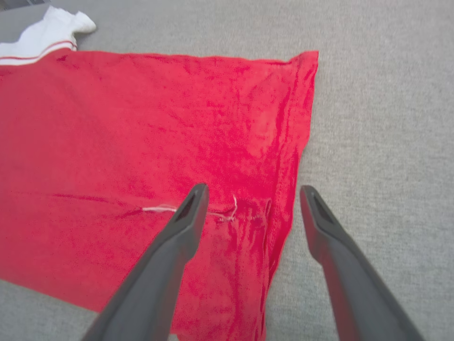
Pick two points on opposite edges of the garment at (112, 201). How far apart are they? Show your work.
True size ≈ 23.8 cm
Endpoints: (95, 310), (136, 54)
Size in pixels = sqrt((136 - 95)^2 + (310 - 54)^2) = 259 px
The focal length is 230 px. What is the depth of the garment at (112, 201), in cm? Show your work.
Depth = focal length * true size / size in pixels = 230 * 23.8 / 259 = 21.1 cm
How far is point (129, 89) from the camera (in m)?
0.227
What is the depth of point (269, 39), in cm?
23.5
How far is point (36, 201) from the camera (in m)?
0.195
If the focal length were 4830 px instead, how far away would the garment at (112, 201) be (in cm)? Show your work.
Depth = focal length * true size / size in pixels = 4830 * 23.8 / 259 = 443.8 cm
